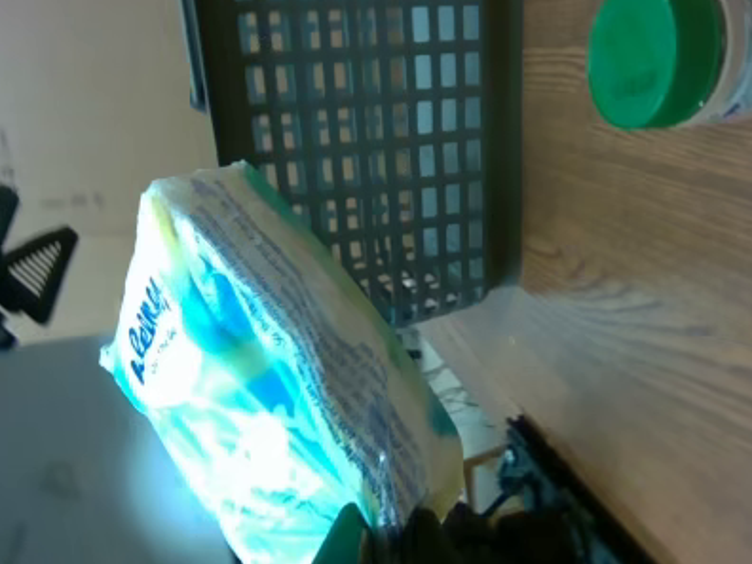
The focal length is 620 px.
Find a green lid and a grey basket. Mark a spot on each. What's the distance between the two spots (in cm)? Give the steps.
Green lid: pixel (658, 27), depth ≈ 25.8 cm
Grey basket: pixel (357, 63), depth ≈ 47.8 cm
Gap across the image ≈ 15.8 cm
Depth gap = 47.8 − 25.8 = 22.0 cm
Straight-line distance = √(gap across the image² + depth gap²) = √(15.8² + 22.0²) = 27.1 cm
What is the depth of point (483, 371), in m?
0.756
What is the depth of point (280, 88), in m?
0.461
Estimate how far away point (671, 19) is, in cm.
25.2
